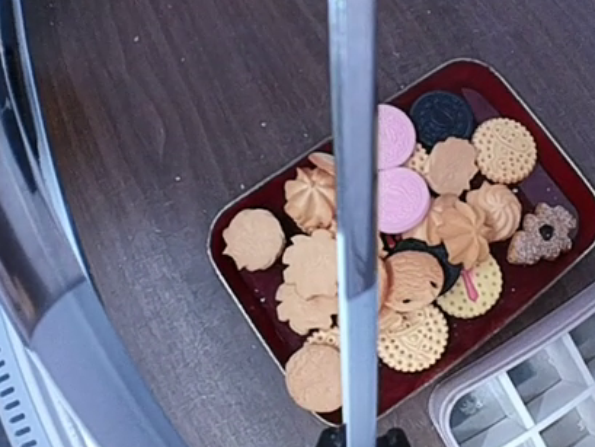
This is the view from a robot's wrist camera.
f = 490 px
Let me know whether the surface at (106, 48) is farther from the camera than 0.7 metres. No.
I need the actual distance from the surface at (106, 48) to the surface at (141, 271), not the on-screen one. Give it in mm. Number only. 194
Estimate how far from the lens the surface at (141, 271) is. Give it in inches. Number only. 13
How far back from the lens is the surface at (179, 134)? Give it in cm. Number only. 36
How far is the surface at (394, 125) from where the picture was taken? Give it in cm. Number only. 32
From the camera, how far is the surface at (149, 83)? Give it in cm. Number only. 37
